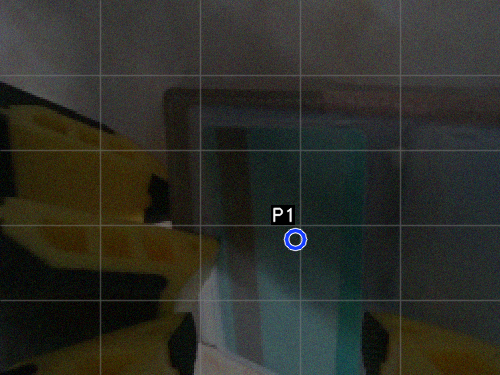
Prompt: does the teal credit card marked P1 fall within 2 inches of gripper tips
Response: yes

